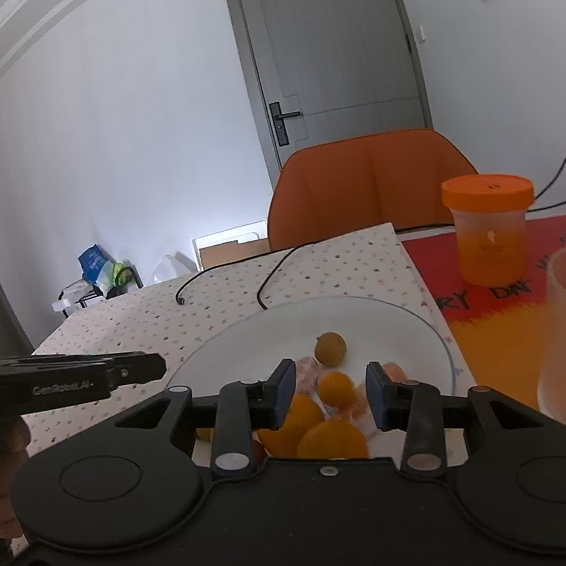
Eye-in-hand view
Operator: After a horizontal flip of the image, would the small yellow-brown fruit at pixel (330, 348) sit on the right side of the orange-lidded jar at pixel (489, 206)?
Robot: yes
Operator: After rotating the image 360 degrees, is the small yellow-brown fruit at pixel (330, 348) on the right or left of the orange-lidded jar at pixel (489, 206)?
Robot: left
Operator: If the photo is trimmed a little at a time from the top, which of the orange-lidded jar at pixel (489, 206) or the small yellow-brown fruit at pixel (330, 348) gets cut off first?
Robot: the orange-lidded jar
